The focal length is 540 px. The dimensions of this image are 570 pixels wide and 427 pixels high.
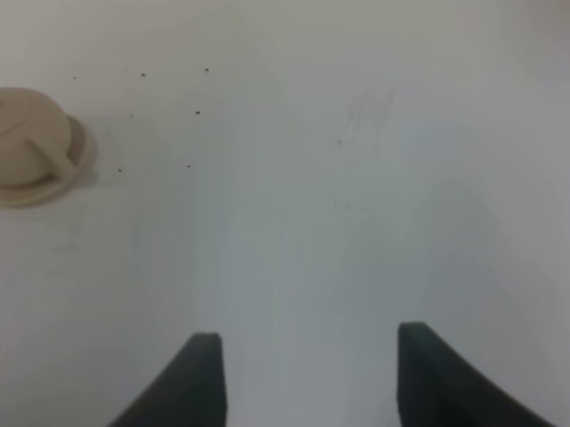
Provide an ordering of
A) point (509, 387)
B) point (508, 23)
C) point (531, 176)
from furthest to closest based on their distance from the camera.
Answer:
point (508, 23), point (531, 176), point (509, 387)

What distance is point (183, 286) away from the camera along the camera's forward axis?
0.409 meters

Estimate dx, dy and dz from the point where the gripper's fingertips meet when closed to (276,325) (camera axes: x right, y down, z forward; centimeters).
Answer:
(-1.0, 4.9, 26.5)

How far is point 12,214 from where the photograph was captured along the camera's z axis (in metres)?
0.462

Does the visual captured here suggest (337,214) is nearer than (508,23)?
Yes

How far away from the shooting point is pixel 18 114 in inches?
17.80

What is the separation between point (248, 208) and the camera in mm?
451

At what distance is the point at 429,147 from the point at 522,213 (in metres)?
0.097

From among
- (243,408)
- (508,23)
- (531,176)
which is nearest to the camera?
(243,408)

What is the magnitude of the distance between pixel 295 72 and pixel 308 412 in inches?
13.38

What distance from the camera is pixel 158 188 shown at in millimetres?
470

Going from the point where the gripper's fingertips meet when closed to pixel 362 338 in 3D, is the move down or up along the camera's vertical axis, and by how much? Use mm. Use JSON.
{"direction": "down", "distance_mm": 56}

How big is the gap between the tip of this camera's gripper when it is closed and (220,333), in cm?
27.4

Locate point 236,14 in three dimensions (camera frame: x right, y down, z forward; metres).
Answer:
(-0.058, -0.228, 0.622)

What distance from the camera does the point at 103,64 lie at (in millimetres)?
580

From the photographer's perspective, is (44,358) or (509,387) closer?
(509,387)

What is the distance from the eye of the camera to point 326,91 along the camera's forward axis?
534mm

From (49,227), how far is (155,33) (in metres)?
0.269

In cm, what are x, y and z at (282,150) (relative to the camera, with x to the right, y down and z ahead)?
(-0.4, -5.7, 48.8)

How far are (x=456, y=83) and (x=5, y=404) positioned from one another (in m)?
0.463

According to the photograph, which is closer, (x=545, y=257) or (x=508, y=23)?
(x=545, y=257)

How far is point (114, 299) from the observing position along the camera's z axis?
0.407m

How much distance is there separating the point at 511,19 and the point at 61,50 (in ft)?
1.600

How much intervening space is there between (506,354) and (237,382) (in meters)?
0.280

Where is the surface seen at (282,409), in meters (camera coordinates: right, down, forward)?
(-0.003, 0.125, 0.349)

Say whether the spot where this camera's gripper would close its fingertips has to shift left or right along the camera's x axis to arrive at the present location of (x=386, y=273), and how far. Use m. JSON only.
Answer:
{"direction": "right", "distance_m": 0.071}

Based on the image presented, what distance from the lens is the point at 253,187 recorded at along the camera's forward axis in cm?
46.4
